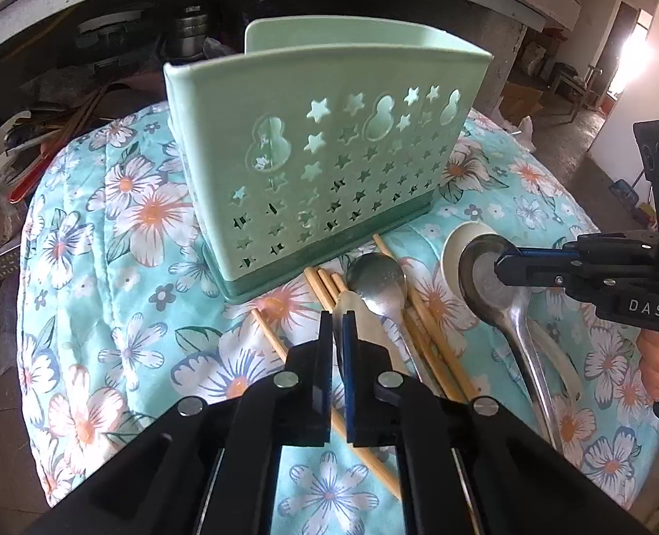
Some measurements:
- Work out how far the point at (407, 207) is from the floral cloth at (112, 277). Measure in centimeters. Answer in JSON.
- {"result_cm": 22.4}
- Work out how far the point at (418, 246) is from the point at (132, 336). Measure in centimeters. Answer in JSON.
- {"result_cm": 20.3}
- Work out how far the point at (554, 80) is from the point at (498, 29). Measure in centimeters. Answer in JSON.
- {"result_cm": 386.8}
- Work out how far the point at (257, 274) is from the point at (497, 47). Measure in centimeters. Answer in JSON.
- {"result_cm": 57.8}
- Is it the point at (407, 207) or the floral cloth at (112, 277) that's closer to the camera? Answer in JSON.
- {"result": "floral cloth at (112, 277)"}
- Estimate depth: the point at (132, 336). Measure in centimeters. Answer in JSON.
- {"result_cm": 15.2}
